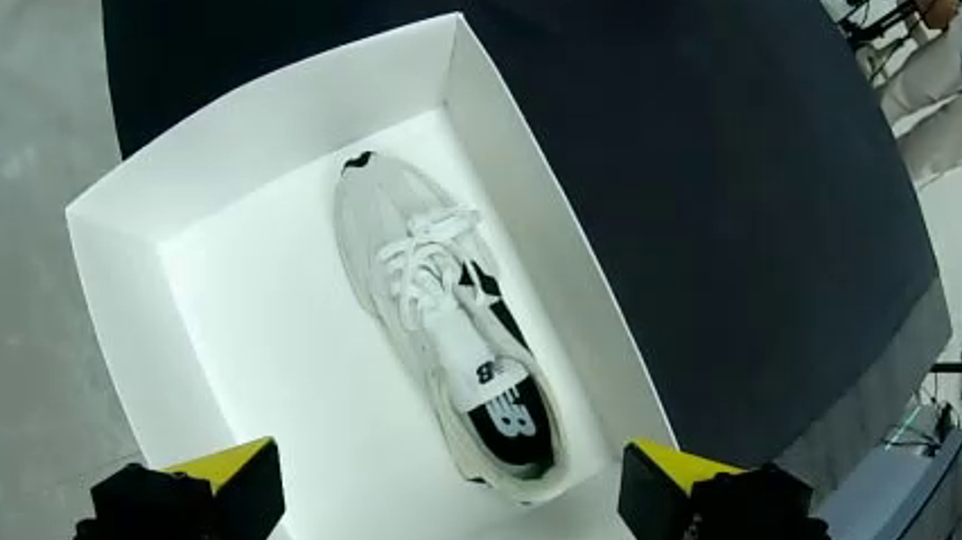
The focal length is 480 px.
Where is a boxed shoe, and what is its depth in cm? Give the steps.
Location: (448, 321)
Opposite edges: (396, 350), (507, 304)
Apparent size = √((507 - 396)² + (350 - 304)²) = 120 px
Real size ≈ 8.5 cm
Distance from the camera = focal length × real size / apparent size = 480 × 8.5 / 120 = 34.0 cm
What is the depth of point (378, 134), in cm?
41.5
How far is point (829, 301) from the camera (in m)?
0.445
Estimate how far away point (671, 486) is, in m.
0.084
